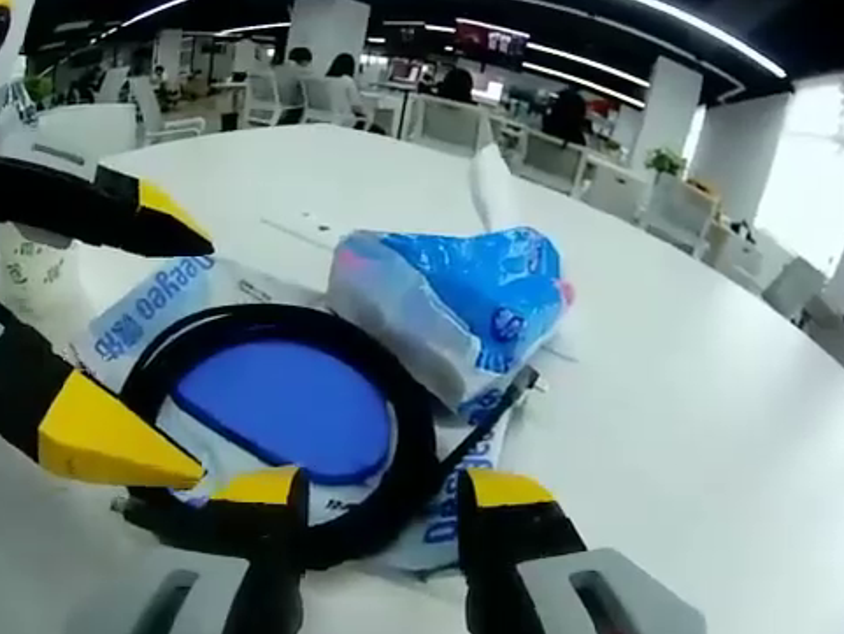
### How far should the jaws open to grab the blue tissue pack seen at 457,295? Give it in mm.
89 mm

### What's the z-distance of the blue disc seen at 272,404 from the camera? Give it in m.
0.153 m

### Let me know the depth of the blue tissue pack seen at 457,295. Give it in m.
0.161 m

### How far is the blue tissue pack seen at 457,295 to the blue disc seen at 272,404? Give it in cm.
9.3 cm

